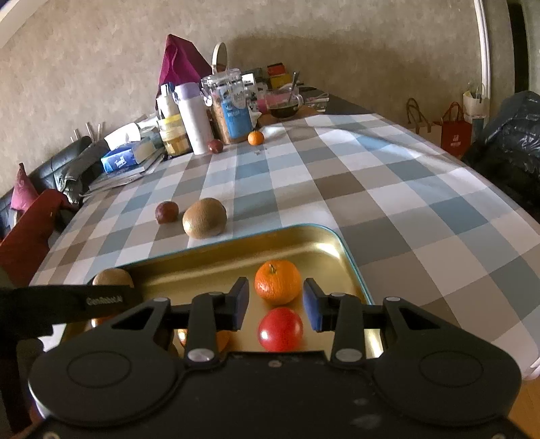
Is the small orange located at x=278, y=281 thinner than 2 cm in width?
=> no
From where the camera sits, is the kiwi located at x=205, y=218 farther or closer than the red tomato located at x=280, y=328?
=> farther
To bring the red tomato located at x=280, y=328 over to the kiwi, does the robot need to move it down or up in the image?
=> up
